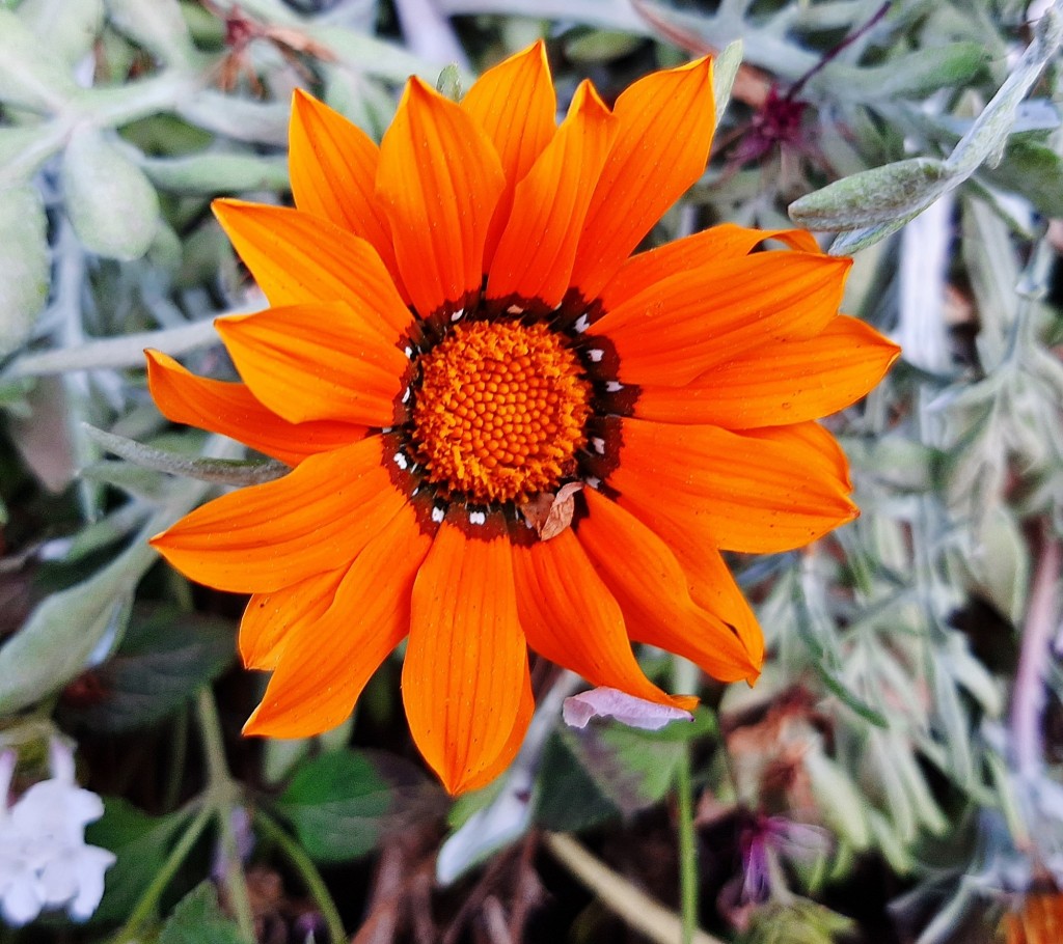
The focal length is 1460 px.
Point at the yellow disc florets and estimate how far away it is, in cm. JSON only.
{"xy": [500, 411], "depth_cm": 14.9}
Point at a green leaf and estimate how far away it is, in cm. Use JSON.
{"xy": [159, 667], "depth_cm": 17.1}
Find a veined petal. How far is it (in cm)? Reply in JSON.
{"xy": [463, 657], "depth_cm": 14.1}
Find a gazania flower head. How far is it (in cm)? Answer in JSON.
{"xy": [510, 410], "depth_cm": 14.9}
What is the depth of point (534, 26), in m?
0.177
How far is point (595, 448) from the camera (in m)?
0.153
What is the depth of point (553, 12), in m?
0.172
